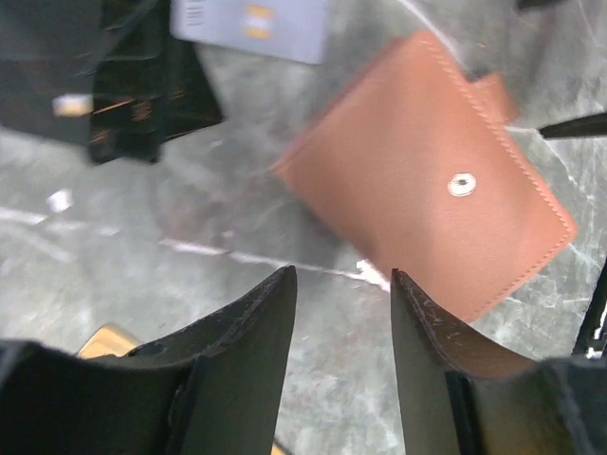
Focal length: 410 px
Prompt: Tell me the sideways offset of the silver VIP card seen at (269, 27) relative to the end effector. Roughly is fine.
Response: left by 1 in

Prompt: Measured only along the gripper's pointing direction, how far away from the fingertips is the silver VIP card seen at (269, 27)? Roughly is fine.
Response: 3 in

